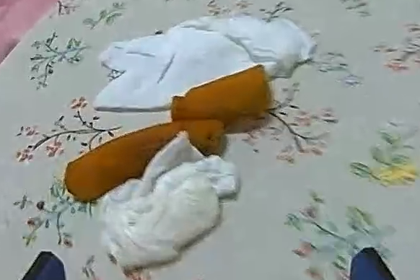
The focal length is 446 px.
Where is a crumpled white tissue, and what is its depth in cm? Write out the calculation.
Pixel: (168, 208)
Edges: (108, 253), (223, 158)
Apparent size = √((223 - 108)² + (253 - 158)²) = 149 px
True size ≈ 6.3 cm
Depth = focal length · true size / apparent size = 446 · 6.3 / 149 = 18.9 cm
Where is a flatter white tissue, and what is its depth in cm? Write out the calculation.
Pixel: (208, 64)
Edges: (106, 85), (301, 30)
Apparent size = √((301 - 106)² + (85 - 30)²) = 203 px
True size ≈ 11.8 cm
Depth = focal length · true size / apparent size = 446 · 11.8 / 203 = 25.9 cm
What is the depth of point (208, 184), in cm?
18.2
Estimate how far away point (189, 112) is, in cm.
20.8
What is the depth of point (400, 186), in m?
0.18
